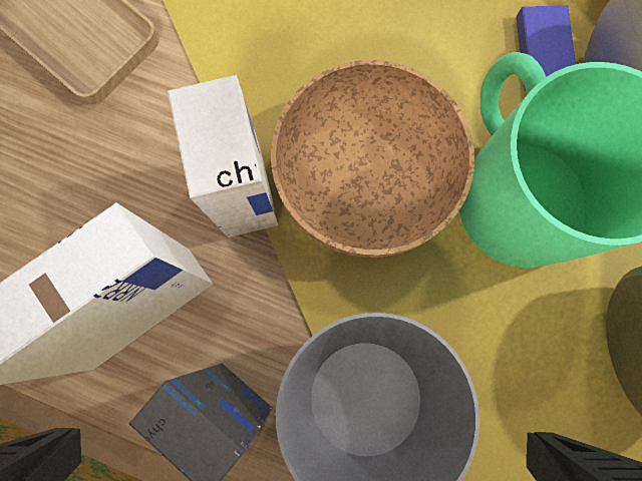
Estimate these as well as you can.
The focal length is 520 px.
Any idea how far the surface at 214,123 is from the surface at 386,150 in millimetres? 125 mm
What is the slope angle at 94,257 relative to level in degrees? 0 deg
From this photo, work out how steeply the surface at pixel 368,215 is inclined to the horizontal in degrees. 0 deg
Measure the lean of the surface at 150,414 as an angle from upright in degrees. 90 deg
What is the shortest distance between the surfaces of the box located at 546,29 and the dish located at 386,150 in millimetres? 60 mm
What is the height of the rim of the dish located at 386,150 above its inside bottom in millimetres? 36 mm
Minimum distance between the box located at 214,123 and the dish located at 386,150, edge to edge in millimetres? 4 mm
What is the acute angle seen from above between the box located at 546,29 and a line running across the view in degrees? 88 deg
